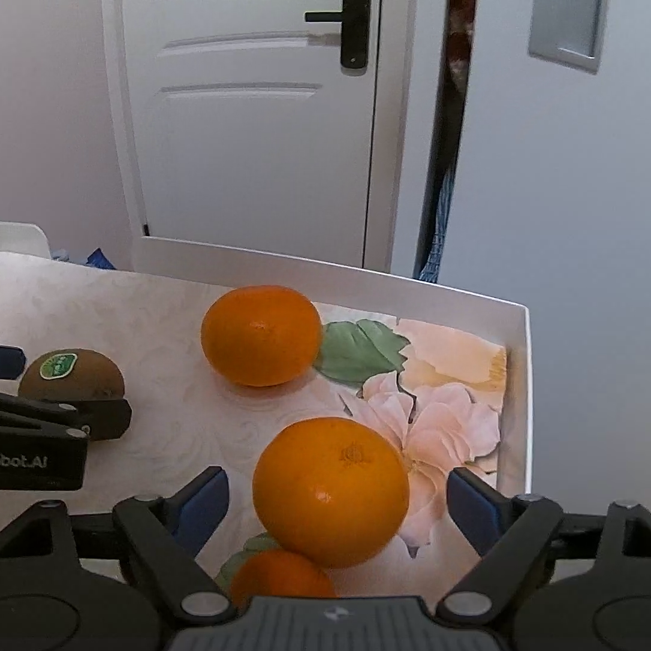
required jaw opening for the large orange at (329, 485) (centimeters)	5.7
the large orange at (329, 485) distance from lens (centimeters)	14.9
